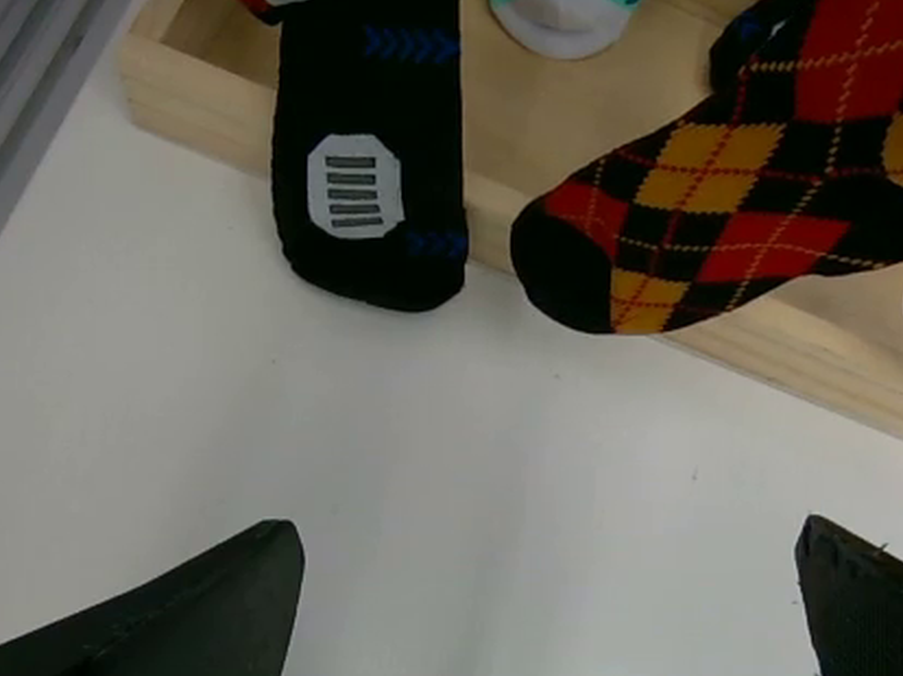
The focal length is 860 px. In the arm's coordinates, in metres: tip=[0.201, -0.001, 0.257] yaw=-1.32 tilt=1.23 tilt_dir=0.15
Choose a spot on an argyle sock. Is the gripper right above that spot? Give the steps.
Argyle sock: pixel (786, 177)
Spot straight below the gripper: (403, 659)
Error right in the image ≈ 0.079 m
Error up in the image ≈ 0.113 m
Image right, in the arm's axes = (cos(yaw), sin(yaw)) = (cos(-1.32), sin(-1.32)) = (0.248, -0.969)
Image up, in the arm's axes = (-sin(yaw), cos(yaw)) = (0.969, 0.248)
Move = error right · image right + error up · image up = 0.079 · (0.248, -0.969) + 0.113 · (0.969, 0.248) = (0.129, -0.049) m
New position = tip + move = (0.201, -0.001) + (0.129, -0.049) = (0.330, -0.050) m
Distance to move = √(0.129² + (-0.049)²) = 0.138 m
Lined up (within 0.02 m)? 0.138 ≥ 0.02, so no
